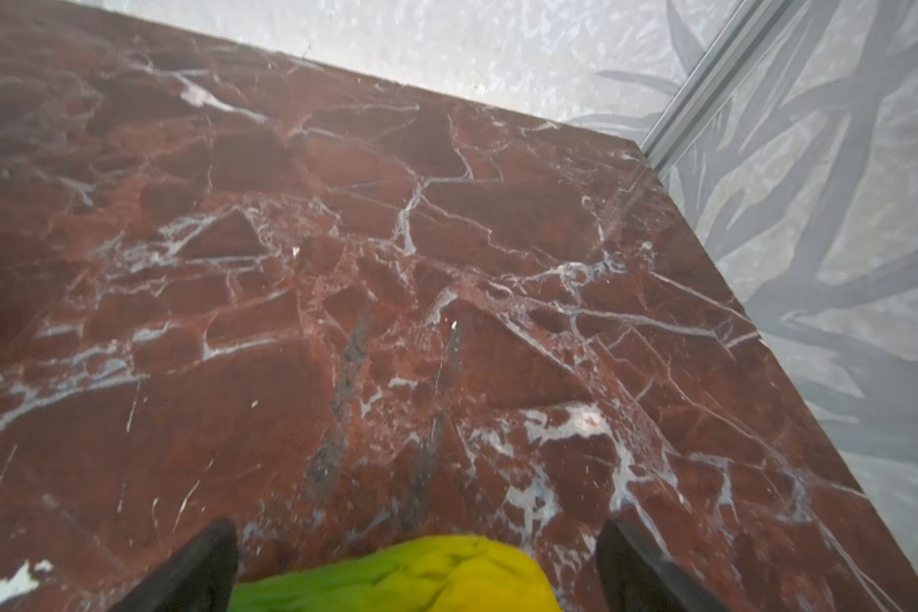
[request] Please estimate the fingertips' distance from the green-and-yellow ridged fruit. Use cm.
[reply] 2.3cm
